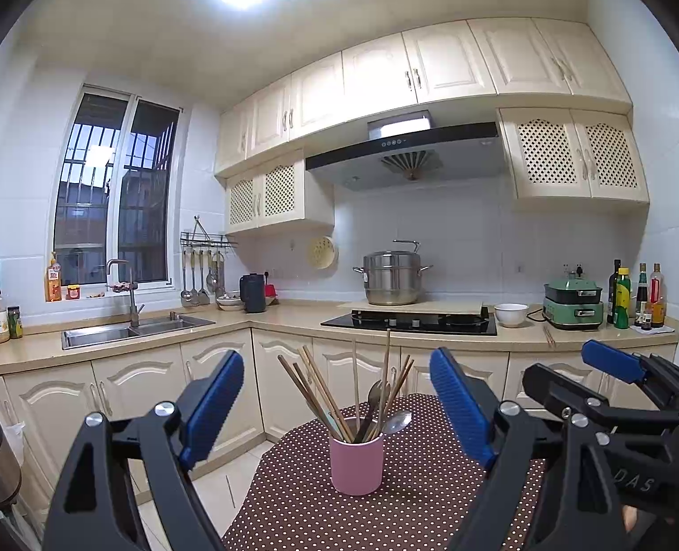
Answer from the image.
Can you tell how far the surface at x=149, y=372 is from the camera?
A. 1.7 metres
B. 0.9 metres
B.
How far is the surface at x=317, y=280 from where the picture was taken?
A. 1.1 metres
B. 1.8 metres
B.
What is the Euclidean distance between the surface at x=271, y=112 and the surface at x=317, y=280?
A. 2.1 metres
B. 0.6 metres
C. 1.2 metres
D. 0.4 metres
C.
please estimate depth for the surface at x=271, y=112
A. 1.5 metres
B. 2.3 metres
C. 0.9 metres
A.
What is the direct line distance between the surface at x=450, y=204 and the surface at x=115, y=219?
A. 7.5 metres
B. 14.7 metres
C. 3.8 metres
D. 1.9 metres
D.
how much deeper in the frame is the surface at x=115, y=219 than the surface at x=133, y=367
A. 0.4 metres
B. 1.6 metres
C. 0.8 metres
A.
